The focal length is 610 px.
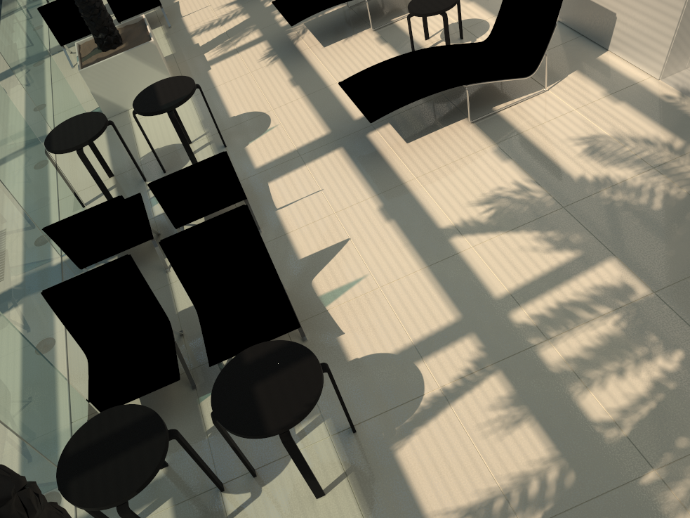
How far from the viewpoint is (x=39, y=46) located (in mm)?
7960

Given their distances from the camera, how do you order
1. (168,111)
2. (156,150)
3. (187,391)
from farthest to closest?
(156,150) → (168,111) → (187,391)

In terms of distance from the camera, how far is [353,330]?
4.69 m

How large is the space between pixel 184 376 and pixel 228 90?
14.9 ft

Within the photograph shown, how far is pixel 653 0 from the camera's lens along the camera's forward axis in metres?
6.03

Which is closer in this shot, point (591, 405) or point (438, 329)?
point (591, 405)

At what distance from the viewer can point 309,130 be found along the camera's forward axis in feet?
23.0

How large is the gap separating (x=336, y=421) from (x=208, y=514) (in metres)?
1.05

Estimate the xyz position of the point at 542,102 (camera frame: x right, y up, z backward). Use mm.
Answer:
(1912, 1477, -6303)

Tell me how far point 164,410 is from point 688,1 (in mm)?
5554

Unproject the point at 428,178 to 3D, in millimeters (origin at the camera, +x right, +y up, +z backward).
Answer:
(770, 716, -5859)

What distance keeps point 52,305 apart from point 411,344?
8.78 ft

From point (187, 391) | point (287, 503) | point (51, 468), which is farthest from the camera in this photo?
point (187, 391)

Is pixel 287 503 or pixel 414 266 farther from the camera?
pixel 414 266

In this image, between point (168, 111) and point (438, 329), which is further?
point (168, 111)

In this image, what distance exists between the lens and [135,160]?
24.5 feet

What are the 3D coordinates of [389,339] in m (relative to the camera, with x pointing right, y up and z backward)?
(0.33, -0.59, -4.54)

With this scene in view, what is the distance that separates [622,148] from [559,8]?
1424 mm

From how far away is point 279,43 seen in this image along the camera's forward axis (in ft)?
28.9

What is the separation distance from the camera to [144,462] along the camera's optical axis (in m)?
3.28

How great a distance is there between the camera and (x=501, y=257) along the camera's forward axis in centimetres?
489

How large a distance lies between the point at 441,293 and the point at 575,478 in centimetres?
179

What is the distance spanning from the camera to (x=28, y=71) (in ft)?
26.4
